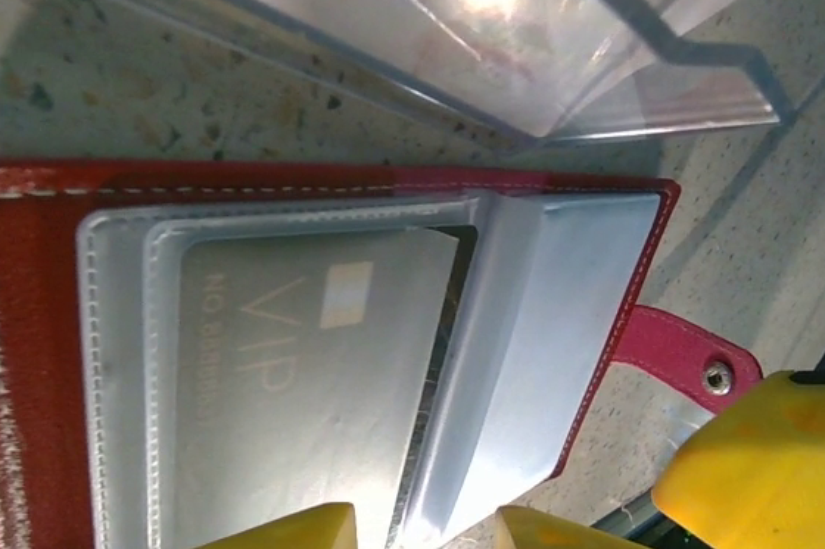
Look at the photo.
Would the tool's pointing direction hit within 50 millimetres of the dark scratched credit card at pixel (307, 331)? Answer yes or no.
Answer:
Yes
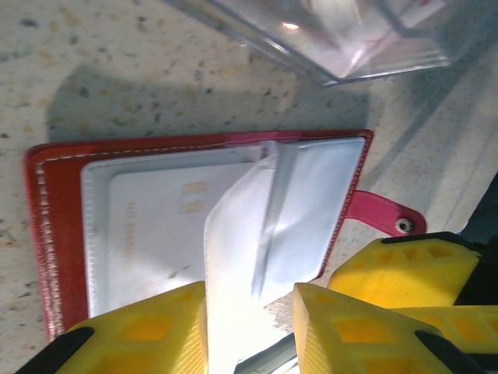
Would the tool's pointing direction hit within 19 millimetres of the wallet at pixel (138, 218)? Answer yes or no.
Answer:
No
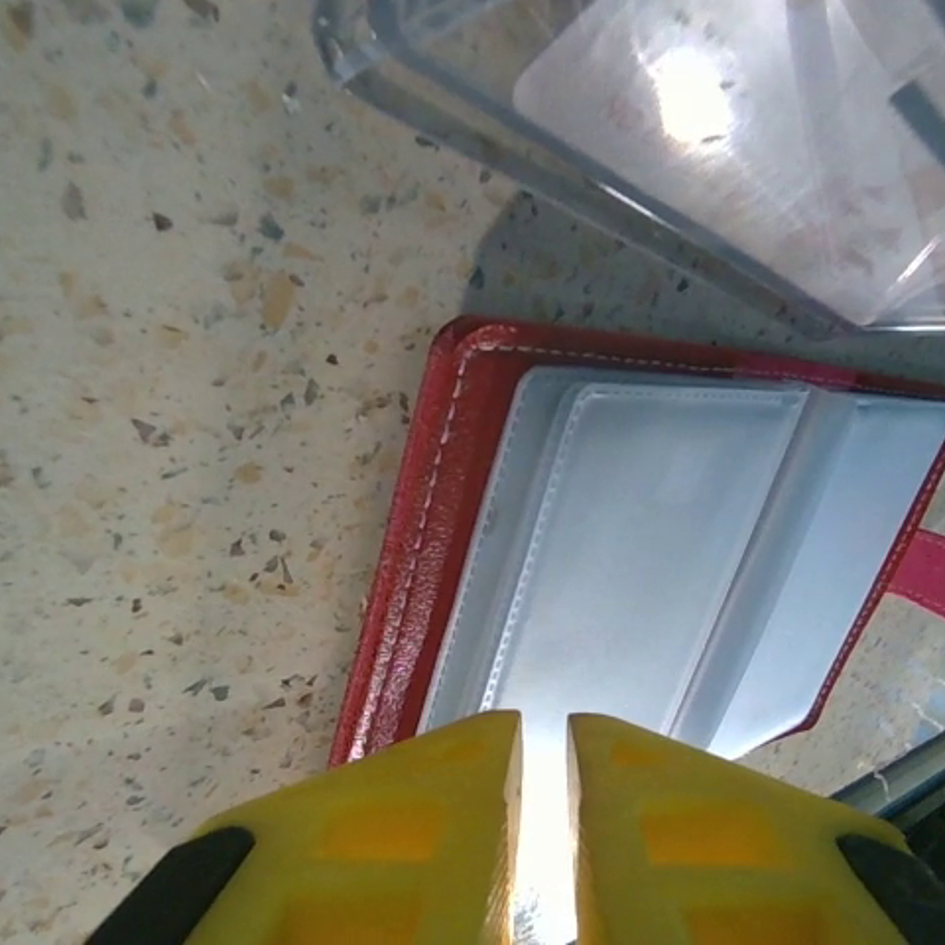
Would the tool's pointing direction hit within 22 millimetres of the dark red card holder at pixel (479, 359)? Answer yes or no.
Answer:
No
